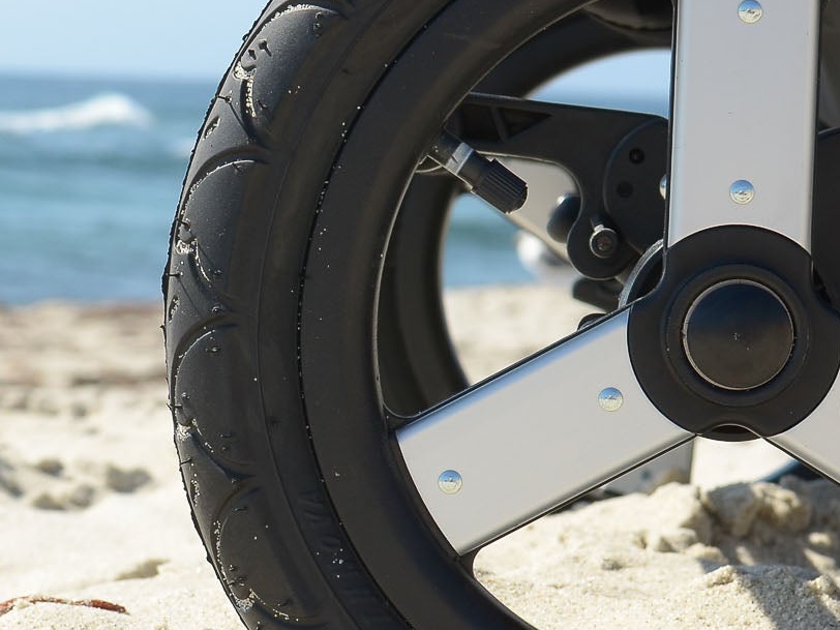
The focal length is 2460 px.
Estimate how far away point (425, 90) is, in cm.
62.2
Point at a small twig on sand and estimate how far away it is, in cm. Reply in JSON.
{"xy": [28, 601], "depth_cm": 76.9}
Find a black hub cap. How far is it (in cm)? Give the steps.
Position in the image: (736, 335)
Edges: (723, 229), (746, 437)
Apparent size = sqrt((746 - 723)^2 + (437 - 229)^2) = 209 px
Actual size ≈ 5.3 cm
Depth = focal length * actual size / apparent size = 2460 * 5.3 / 209 = 62.4 cm
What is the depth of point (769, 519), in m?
0.853
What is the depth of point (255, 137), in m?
0.622
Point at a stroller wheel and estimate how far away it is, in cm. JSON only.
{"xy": [730, 259], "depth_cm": 63.1}
